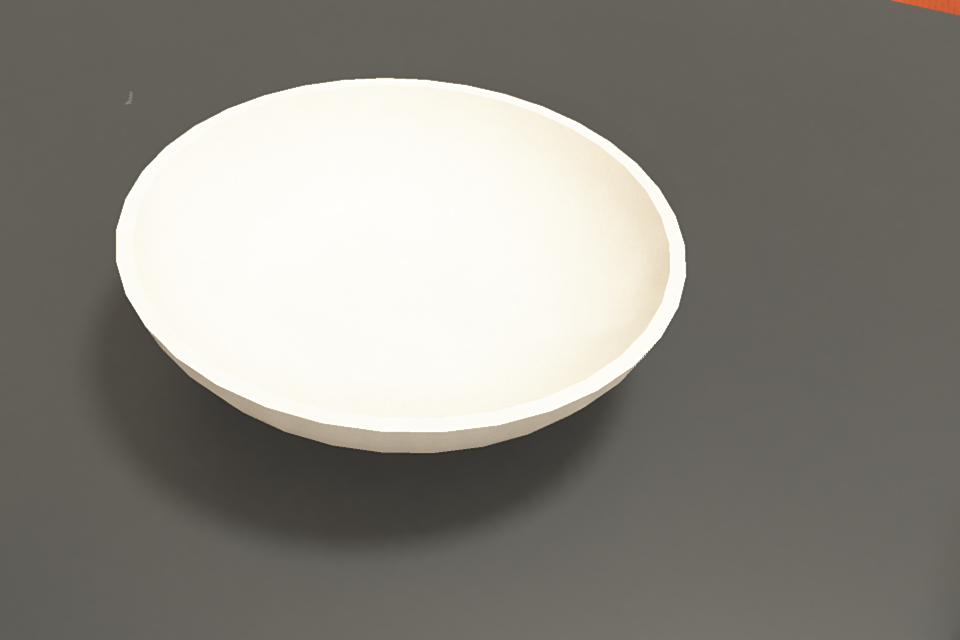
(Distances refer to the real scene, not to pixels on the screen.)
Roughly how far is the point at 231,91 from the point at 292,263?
0.080 metres

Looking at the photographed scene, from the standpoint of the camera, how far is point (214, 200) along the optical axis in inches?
9.19

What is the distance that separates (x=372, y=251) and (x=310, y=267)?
0.048 feet

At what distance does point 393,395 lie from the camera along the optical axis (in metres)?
0.212

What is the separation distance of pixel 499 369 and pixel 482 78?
0.121m

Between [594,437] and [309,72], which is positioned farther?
[309,72]

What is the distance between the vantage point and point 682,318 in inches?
9.51

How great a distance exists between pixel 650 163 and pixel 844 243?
2.10 inches

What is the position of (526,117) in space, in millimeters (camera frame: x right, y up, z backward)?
(11, 46, -249)

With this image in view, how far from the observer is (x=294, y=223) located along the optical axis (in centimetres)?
24.4

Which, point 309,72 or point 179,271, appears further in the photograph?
point 309,72

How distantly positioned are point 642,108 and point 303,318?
13.0 centimetres

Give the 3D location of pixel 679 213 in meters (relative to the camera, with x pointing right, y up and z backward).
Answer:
(0.049, 0.026, -0.271)

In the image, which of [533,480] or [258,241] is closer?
[533,480]

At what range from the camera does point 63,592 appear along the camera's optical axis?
0.586 ft

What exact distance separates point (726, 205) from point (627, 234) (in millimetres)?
55

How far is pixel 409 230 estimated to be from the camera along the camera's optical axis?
0.250 meters

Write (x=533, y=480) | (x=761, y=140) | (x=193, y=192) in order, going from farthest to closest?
(x=761, y=140) → (x=193, y=192) → (x=533, y=480)

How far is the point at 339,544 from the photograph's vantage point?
190 millimetres

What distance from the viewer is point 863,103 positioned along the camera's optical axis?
0.319 meters

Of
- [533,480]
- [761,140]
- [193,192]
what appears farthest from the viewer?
[761,140]

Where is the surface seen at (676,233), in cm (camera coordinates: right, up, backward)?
(3.9, 1.7, -21.8)

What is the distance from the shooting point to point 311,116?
0.249 meters
